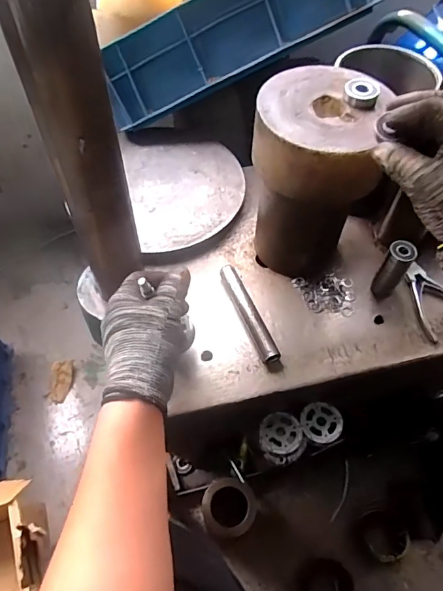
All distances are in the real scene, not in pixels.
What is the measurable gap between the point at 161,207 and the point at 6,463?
608 mm

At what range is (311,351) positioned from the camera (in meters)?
0.547

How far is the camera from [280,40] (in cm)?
65.6

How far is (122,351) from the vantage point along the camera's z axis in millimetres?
389

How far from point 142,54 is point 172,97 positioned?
0.071 m

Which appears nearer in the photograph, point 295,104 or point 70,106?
point 70,106

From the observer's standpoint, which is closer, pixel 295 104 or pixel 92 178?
pixel 92 178

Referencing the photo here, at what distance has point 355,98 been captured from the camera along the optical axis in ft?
1.507

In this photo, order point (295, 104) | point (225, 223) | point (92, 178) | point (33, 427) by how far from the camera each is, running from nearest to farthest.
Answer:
point (92, 178)
point (295, 104)
point (225, 223)
point (33, 427)

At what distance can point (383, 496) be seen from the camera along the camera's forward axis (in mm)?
856

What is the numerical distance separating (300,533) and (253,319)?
0.492 m

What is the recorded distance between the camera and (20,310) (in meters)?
1.093

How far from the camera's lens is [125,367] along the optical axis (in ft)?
1.240

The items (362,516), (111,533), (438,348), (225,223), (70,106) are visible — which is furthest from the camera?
(362,516)

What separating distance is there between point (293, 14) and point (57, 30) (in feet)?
1.477

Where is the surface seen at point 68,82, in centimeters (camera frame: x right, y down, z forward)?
(-11.6, -16.1, 34.1)

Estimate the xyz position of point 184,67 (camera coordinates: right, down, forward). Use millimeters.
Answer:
(-55, -338, 665)

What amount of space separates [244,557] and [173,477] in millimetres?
186

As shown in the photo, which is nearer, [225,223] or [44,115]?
[44,115]

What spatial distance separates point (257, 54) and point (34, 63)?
0.433m

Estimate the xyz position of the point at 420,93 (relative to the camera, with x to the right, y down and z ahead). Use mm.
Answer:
(170, -172, 385)

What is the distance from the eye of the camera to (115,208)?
0.471m

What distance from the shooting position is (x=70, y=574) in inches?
12.09
